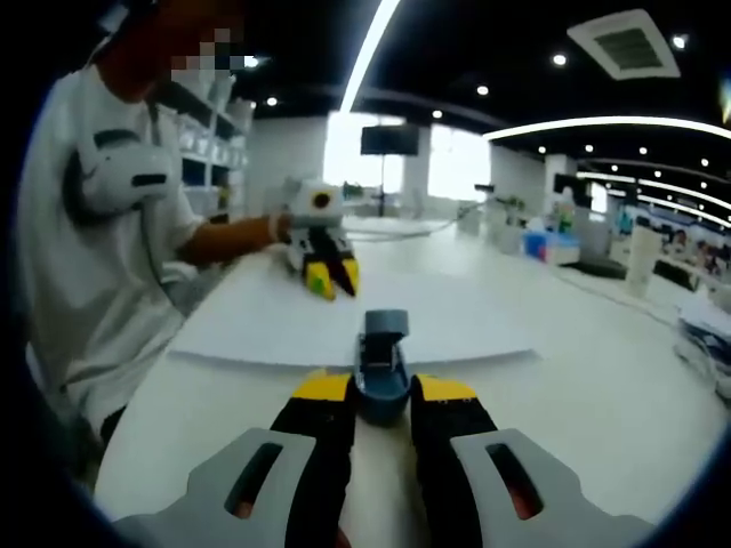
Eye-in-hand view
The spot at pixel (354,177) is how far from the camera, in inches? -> Roughly 162.7 in.
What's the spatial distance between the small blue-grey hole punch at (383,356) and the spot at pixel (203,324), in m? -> approx 0.173 m
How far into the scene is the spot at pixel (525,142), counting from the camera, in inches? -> Roughly 173.9 in.
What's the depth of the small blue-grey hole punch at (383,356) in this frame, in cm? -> Close to 12.2 cm.
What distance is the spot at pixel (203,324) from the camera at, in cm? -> Around 17.5 cm.
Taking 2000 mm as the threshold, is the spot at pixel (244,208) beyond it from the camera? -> yep
